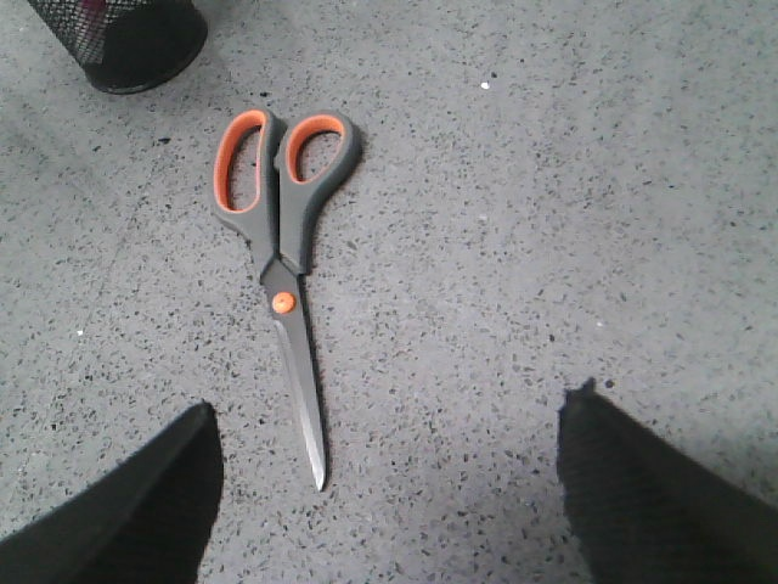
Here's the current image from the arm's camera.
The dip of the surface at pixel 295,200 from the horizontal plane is 3°.
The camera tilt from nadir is 31°.
